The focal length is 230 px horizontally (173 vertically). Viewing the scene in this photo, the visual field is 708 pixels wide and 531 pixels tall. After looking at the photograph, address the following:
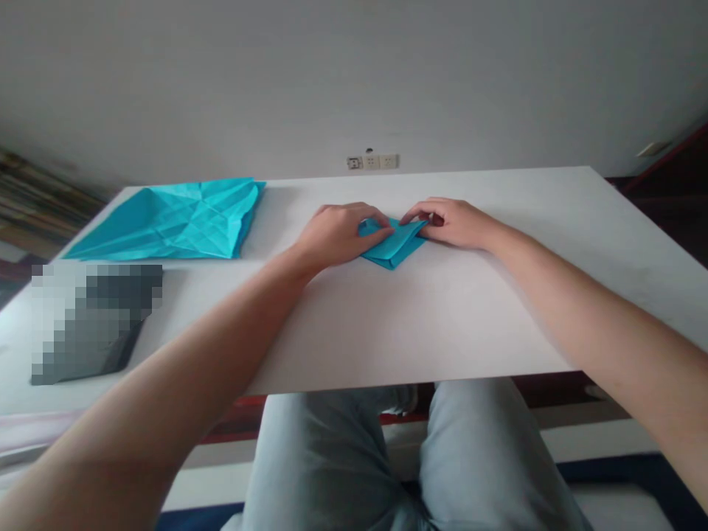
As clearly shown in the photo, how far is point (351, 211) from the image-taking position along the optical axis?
28.4 centimetres

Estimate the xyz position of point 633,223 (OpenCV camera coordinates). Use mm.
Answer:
(427, -86, 284)

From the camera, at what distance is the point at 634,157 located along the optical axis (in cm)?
98.4

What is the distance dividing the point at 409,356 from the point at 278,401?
0.990 feet

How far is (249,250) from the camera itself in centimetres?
36.4

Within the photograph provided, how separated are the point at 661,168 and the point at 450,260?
5.405 feet

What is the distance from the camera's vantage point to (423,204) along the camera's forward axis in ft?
0.994

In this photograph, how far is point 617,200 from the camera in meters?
0.317

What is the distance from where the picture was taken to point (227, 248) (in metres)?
0.353

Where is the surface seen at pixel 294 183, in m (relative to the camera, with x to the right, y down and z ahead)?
(-0.104, -0.200, 0.449)

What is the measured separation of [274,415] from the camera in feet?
1.274

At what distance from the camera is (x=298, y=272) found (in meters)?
0.257

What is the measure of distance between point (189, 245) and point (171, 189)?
0.574 ft

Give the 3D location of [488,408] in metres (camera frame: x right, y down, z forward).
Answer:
(0.207, 0.290, 0.315)

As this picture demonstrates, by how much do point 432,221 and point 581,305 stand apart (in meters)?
0.228

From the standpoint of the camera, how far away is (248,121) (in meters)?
1.144
